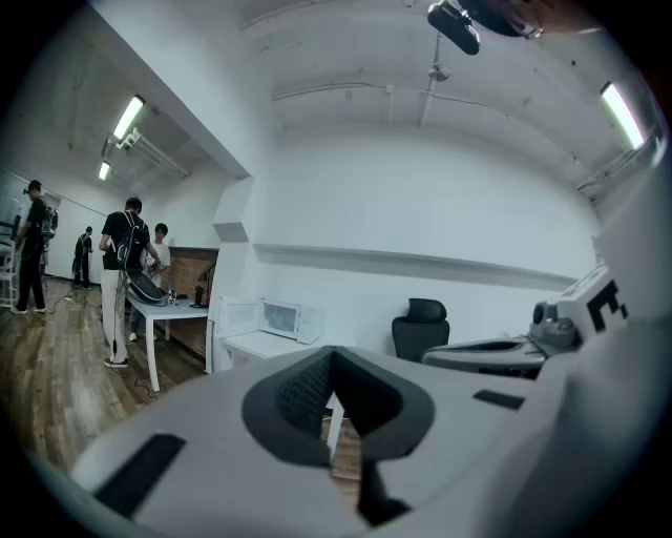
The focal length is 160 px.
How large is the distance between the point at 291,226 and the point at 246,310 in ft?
2.471

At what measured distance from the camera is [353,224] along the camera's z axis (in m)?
1.196

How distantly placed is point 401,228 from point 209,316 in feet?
6.200

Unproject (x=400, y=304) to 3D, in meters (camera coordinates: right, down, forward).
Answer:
(0.513, 0.279, 1.194)

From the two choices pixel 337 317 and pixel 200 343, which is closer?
pixel 337 317

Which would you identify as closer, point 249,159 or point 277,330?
point 277,330

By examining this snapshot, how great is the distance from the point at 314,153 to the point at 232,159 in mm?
794

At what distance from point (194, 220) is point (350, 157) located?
6.775 ft

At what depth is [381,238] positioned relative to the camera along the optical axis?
114.0 cm

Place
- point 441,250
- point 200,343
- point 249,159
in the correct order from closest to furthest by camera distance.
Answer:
point 441,250 < point 249,159 < point 200,343

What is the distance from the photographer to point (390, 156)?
4.155 feet

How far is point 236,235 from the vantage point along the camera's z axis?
1301mm

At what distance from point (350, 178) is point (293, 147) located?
85.0 centimetres

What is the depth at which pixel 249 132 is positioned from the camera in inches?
43.39

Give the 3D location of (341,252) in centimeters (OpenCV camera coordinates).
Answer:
(4.8, -14.0, 133.3)

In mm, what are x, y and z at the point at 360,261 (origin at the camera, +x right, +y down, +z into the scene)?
(205, -67, 1304)

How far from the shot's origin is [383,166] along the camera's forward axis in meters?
1.253

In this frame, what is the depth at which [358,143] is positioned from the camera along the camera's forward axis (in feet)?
4.444

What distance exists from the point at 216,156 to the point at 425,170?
185.6cm

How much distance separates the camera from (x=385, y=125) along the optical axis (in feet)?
4.458

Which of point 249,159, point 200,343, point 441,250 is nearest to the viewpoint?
point 441,250

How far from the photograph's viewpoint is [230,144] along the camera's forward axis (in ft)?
3.151

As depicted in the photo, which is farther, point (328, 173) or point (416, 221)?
point (328, 173)
